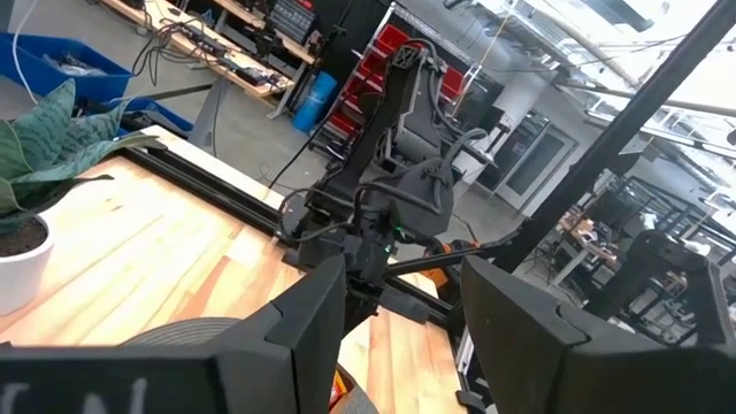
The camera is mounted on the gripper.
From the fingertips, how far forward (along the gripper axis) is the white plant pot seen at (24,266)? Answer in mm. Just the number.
199
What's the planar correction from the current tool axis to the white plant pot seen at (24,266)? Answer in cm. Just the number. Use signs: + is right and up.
(-32.5, -10.6)
